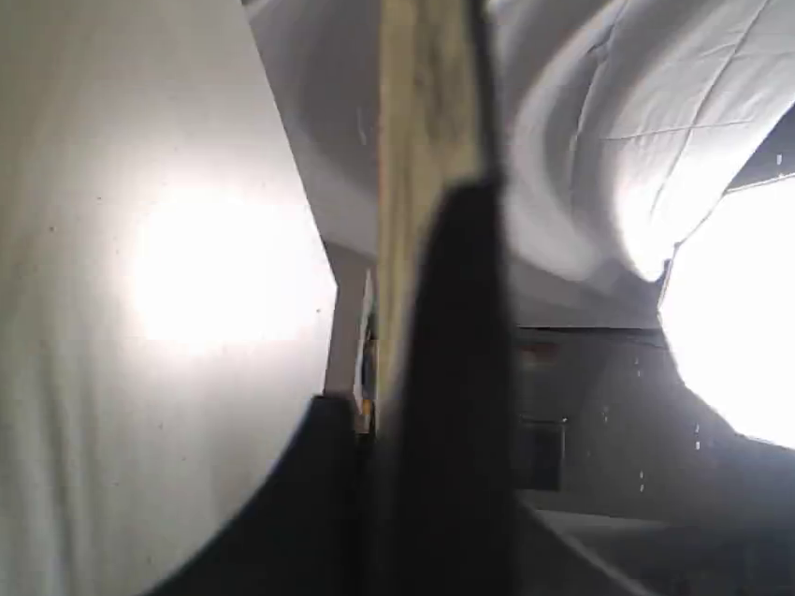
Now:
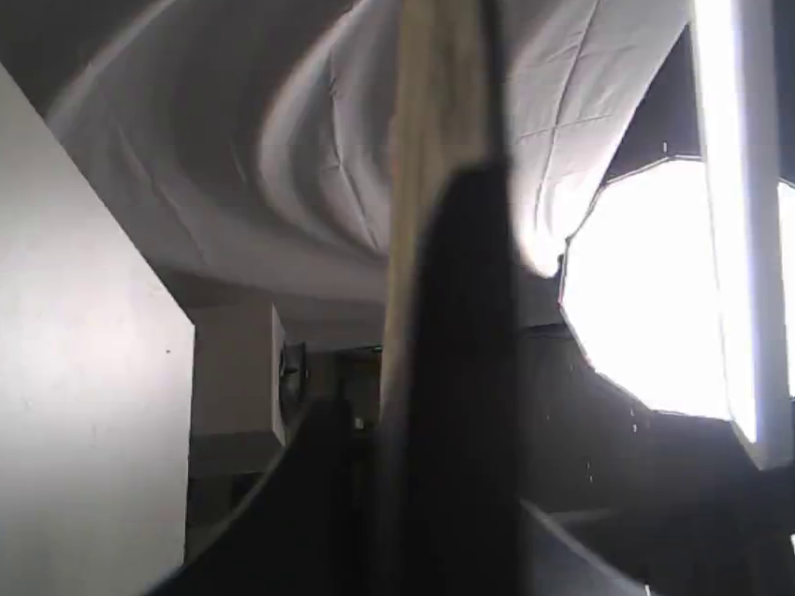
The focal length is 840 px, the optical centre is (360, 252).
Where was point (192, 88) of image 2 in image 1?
[331, 42]
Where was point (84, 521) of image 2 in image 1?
[249, 467]
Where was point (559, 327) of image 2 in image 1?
[654, 333]
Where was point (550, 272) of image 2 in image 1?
[653, 277]
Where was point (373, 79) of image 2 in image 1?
[514, 55]
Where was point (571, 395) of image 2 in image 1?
[640, 399]
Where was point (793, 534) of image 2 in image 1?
out of view
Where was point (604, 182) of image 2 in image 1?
[727, 190]
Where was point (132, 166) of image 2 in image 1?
hidden
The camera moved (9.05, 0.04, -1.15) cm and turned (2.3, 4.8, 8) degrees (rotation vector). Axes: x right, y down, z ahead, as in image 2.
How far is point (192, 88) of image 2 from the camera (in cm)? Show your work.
In image 1: (331, 42)
Lens distortion: small
Without the rotation = (331, 42) rotated by (-2.3, -4.8, -8) degrees = (234, 87)
Disparity in x = 234 - 192 = 42 px
Pixels from centre = 234 - 360 = -126 px
Depth = (focal length × move right - pixels from centre × move ahead) / disparity = (840 × 9.05 - (-126) × (-1.15)) / 42 = (7602 - 144.9) / 42 = 7457.1 / 42 = 177.6 cm
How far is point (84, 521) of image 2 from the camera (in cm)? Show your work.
In image 1: (249, 467)
Lens distortion: small
Without the rotation = (249, 467) rotated by (-2.3, -4.8, -8) degrees = (209, 525)
Disparity in x = 209 - 84 = 125 px
Pixels from centre = 209 - 360 = -151 px
Depth = (focal length × move right - pixels from centre × move ahead) / disparity = (840 × 9.05 - (-151) × (-1.15)) / 125 = (7602 - 173.65) / 125 = 7428.35 / 125 = 59.4 cm
